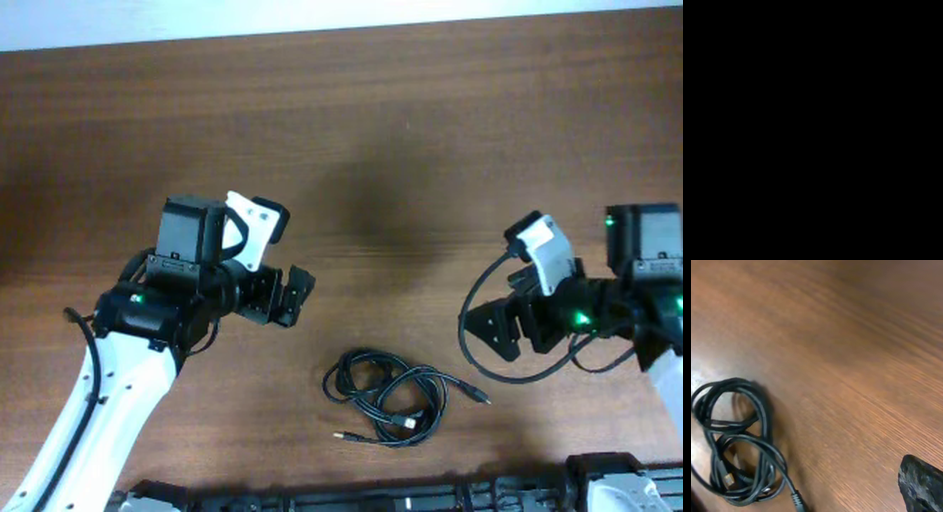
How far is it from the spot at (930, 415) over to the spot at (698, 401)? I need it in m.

Roughly 0.27 m in a straight line.

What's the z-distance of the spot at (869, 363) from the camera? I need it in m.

Estimated at 0.27 m.

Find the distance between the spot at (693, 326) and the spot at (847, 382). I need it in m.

Best guess: 0.29 m.

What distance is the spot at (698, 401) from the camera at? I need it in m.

The spot at (698, 401) sits about 0.28 m away.

